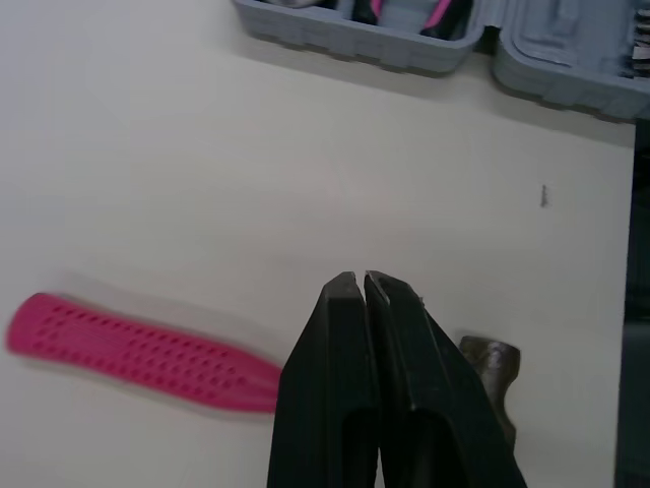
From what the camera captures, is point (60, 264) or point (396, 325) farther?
point (60, 264)

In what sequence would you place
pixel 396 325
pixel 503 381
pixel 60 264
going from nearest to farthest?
1. pixel 396 325
2. pixel 503 381
3. pixel 60 264

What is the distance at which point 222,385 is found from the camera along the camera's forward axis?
133 mm

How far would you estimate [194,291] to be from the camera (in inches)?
6.20

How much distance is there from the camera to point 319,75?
7.34 inches

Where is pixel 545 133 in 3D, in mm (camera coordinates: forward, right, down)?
(178, 99, -49)

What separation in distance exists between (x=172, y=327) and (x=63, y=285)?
0.158ft

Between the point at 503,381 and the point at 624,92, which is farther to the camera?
the point at 624,92

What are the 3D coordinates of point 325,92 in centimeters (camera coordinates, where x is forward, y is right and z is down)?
(18.4, 0.0, -6.9)

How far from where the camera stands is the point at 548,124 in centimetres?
18.0

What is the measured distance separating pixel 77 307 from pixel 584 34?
0.249m

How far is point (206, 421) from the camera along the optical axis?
0.141 m

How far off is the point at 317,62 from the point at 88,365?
159mm

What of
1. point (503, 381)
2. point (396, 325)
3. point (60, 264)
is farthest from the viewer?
point (60, 264)

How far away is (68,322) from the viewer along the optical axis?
14.2 centimetres

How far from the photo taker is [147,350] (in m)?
0.138

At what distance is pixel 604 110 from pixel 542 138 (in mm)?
28

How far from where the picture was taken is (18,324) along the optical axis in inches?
5.60

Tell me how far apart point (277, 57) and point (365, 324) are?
0.159 metres

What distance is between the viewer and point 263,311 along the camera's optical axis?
0.508 ft

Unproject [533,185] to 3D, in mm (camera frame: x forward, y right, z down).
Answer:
(171, 89, -25)

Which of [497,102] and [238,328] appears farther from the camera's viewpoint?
[497,102]

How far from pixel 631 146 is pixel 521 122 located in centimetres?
4.9
